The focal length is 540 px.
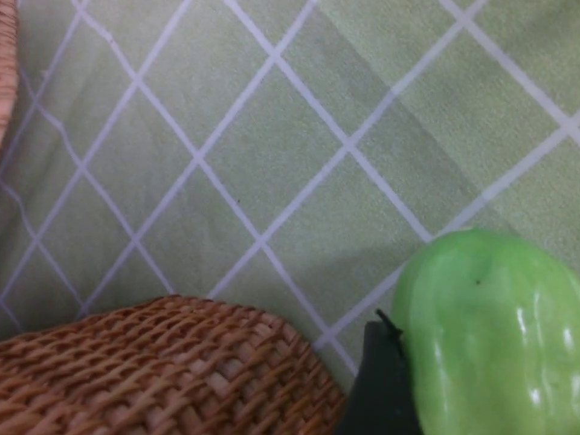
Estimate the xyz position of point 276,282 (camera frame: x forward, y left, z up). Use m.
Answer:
(0.180, 0.004, -0.022)

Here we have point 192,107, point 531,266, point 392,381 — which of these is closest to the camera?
point 392,381

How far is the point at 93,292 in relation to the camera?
0.227m

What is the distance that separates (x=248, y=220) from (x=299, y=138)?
3.3cm

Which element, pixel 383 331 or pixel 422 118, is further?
pixel 422 118

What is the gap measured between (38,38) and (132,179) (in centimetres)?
8.0

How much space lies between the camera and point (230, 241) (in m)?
0.190

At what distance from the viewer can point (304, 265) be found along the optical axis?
175mm

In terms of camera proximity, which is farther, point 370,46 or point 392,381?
point 370,46

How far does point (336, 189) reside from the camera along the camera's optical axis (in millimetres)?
167

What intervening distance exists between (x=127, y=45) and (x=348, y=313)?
0.129 meters

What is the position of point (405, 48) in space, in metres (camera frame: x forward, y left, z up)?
(0.148, -0.031, 0.046)

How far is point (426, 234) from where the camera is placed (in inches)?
5.97

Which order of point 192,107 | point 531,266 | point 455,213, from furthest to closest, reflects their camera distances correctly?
point 192,107 → point 455,213 → point 531,266

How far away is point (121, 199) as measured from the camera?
0.216 meters

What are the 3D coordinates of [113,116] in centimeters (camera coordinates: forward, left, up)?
(21.5, 6.8, 3.9)

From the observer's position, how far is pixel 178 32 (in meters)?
0.196

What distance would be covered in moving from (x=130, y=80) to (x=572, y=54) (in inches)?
5.95

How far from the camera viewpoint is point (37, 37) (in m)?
0.238

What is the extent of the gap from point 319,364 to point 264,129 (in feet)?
0.252

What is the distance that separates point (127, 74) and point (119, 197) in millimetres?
47

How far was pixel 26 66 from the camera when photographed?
9.56 inches

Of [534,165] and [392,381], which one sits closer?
[392,381]
